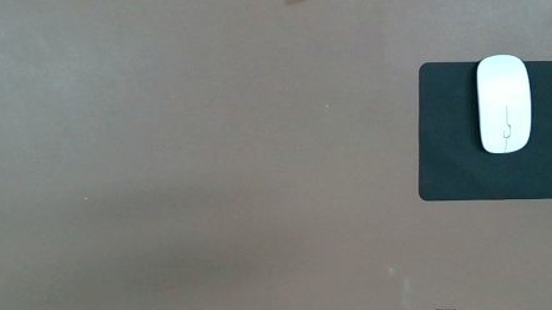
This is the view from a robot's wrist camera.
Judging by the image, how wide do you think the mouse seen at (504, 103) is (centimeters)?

5.9 centimeters.

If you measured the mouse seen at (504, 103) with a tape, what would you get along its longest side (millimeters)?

111 millimeters.

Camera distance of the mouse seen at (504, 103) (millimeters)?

542 millimeters.

